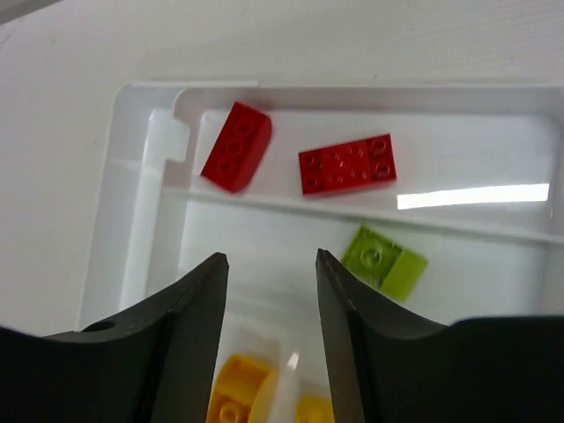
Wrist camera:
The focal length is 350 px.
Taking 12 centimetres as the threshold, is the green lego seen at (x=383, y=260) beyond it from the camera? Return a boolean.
true
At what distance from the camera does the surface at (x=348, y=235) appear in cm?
24.6 centimetres
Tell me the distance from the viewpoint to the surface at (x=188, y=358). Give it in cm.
8.4 centimetres
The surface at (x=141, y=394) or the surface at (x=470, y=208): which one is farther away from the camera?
the surface at (x=470, y=208)
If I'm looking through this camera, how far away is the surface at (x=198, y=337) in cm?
9.4 centimetres
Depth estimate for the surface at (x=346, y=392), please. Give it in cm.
7.0 centimetres
